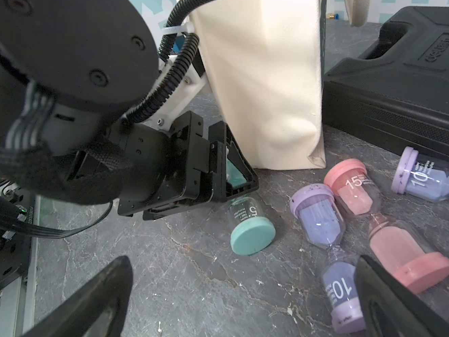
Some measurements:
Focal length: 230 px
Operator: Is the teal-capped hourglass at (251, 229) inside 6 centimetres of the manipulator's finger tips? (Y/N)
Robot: N
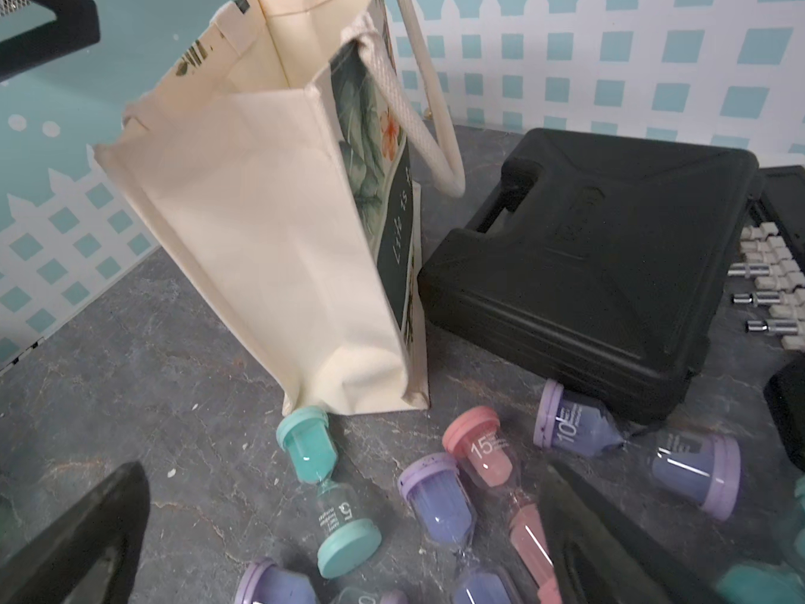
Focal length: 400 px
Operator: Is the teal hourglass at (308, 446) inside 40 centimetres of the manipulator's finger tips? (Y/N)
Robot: Y
